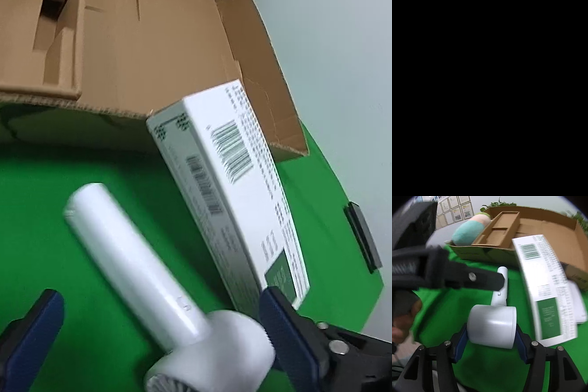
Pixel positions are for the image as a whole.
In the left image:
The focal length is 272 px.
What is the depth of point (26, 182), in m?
0.166
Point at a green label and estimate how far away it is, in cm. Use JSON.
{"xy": [282, 275], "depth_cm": 18.6}
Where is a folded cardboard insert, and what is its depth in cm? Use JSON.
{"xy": [28, 14], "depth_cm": 15.6}
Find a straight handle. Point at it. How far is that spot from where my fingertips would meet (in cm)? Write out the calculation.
Where the fingertips would meet: at (159, 283), depth ≈ 13.1 cm
Straight handle: at (161, 298), depth ≈ 15.0 cm
Ahead = object depth − fingertip depth = 15.0 − 13.1 = 1.9 cm
Right of the fingertips ≈ 0.1 cm
Down from the fingertips ≈ 1.4 cm
Distance = √(ahead² + right² + down²) = √(1.9² + 0.1² + 1.4²) = 2.4 cm
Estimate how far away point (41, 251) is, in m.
0.153
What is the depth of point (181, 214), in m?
0.229
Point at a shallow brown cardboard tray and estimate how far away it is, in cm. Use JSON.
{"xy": [254, 54], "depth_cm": 34.7}
